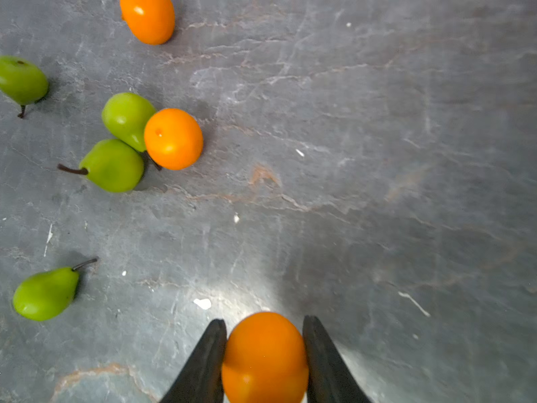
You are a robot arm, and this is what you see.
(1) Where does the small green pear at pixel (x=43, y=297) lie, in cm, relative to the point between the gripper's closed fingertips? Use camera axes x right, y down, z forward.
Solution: -14.3, 0.9, 5.3
